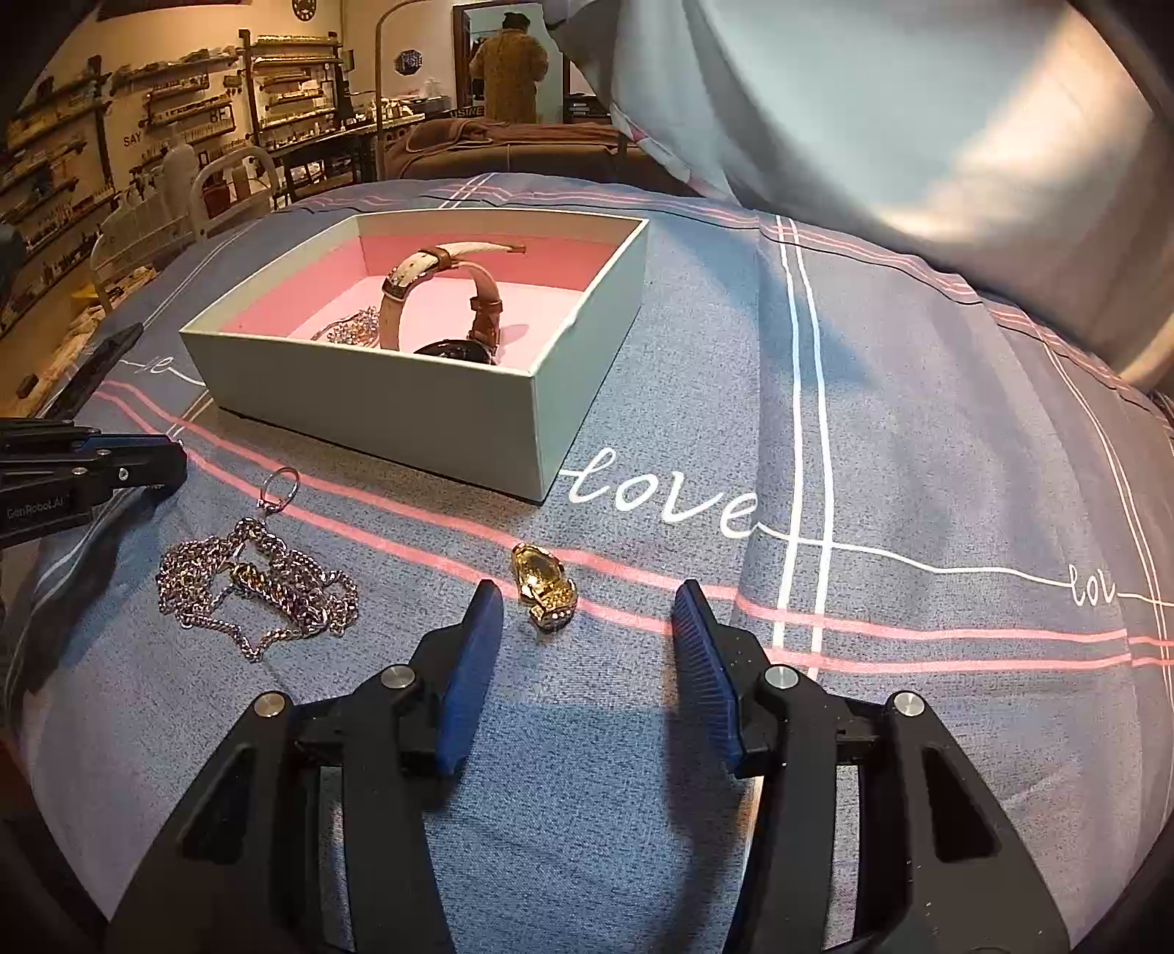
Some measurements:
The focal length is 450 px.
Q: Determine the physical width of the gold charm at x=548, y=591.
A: About 1.4 cm.
